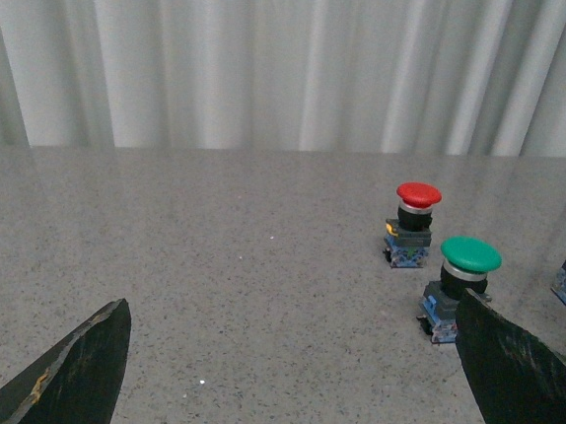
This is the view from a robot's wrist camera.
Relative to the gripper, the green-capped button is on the right.
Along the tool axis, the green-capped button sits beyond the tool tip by one hundred fifty millimetres.
